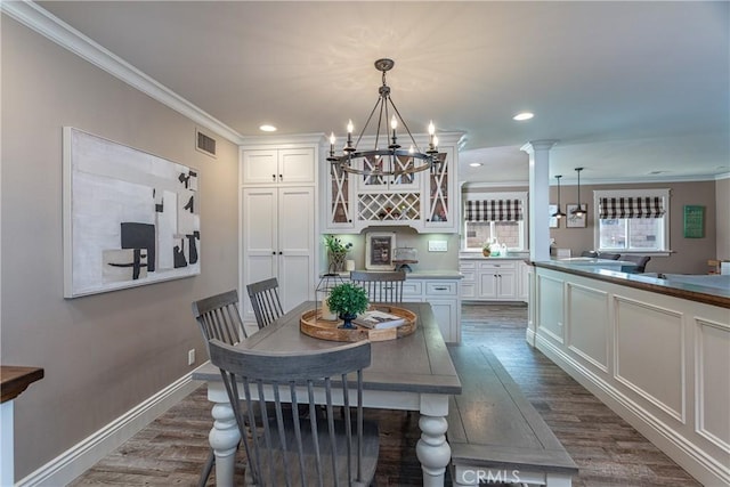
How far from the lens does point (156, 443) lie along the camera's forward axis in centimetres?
226

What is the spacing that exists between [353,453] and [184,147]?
272 centimetres

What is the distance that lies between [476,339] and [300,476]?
3.66m

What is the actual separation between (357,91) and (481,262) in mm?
4876

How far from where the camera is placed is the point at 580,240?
6949 millimetres

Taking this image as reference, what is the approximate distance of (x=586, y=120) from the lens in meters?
3.29

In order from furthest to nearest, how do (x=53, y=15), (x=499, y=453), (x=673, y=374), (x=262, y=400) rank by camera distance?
(x=673, y=374) → (x=53, y=15) → (x=499, y=453) → (x=262, y=400)

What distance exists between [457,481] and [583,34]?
2323 millimetres

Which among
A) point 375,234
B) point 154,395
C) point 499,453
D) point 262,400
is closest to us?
point 262,400

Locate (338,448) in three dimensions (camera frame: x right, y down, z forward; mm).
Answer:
(-110, 846, 1416)

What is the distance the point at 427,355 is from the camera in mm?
1639

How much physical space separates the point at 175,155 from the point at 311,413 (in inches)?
99.6

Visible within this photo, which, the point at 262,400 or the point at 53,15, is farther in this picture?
the point at 53,15

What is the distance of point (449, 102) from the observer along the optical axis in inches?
112

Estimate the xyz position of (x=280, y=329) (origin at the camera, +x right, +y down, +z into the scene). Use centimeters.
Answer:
(-51, 51, 206)

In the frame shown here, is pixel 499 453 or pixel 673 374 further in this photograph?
pixel 673 374

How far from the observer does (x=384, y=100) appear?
2.58 meters

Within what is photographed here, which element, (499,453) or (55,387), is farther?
(55,387)

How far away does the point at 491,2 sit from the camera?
164 centimetres

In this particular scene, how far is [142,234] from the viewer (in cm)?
238

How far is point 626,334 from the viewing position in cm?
253

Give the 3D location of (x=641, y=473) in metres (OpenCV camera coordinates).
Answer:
(1.57, 1.30, 1.95)

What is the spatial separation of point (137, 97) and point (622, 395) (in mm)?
4137
